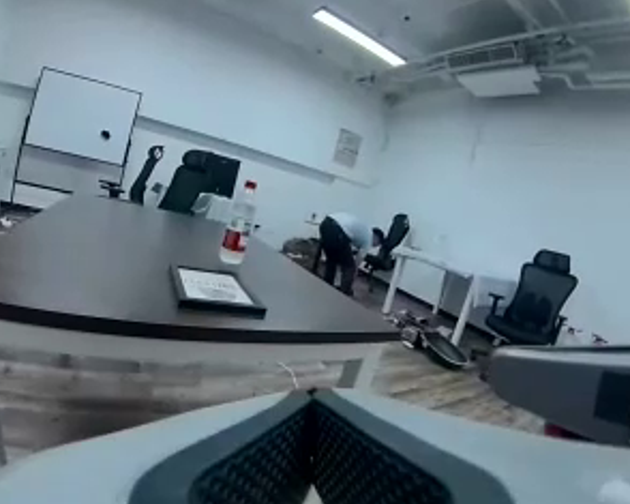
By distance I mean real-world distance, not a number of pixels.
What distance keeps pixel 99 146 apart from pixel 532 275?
15.582 feet

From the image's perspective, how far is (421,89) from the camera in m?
4.65

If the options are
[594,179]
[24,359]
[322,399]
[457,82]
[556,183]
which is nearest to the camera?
[322,399]

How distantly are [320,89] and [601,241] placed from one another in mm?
4102

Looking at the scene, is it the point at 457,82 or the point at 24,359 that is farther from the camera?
the point at 457,82

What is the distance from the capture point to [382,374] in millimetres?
2076

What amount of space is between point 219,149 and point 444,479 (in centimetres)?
445.6

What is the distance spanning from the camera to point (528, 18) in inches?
94.89

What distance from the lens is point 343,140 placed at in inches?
195.77

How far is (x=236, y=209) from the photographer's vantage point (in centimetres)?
84.1

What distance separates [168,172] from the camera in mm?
3851

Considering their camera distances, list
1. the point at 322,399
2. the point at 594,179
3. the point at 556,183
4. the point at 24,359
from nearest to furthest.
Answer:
the point at 322,399 → the point at 24,359 → the point at 594,179 → the point at 556,183

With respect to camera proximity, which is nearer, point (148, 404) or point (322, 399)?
point (322, 399)

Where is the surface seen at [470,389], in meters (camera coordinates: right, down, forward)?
(1.103, 0.990, 2.112)

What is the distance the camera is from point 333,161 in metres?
4.99

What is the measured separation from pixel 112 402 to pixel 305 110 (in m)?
4.36

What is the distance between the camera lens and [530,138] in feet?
10.72

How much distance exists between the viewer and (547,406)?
111mm

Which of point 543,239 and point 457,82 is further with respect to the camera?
point 457,82

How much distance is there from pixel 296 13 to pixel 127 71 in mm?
2224

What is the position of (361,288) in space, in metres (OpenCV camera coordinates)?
(0.619, 0.495, 4.339)

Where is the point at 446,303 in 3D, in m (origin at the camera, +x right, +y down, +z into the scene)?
(1.654, 0.660, 3.910)

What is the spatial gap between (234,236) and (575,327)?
3.40 meters
